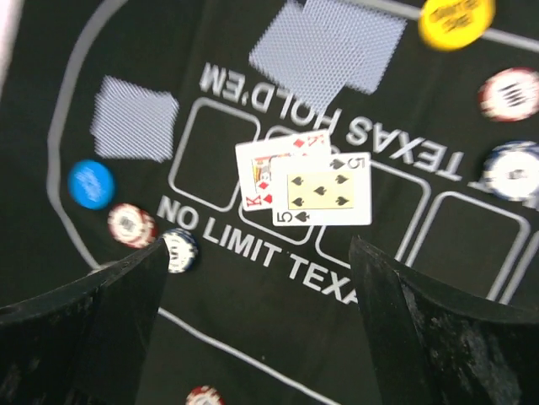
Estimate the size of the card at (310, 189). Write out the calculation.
Physical span ≈ 8.8 cm
Edge pixels: (272, 190), (370, 188)
Span in the image = √((370 - 272)² + (190 - 188)²) = 98 px
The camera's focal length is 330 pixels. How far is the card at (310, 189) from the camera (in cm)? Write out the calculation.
Distance from the camera = focal length · physical span / span in the image = 330 · 8.8 / 98 = 29.6 cm
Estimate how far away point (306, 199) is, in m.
0.301
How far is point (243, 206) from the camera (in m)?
0.316
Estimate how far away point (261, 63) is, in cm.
30.4
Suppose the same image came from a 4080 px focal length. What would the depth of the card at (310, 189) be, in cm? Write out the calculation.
Distance from the camera = focal length · physical span / span in the image = 4080 · 8.8 / 98 = 366.4 cm
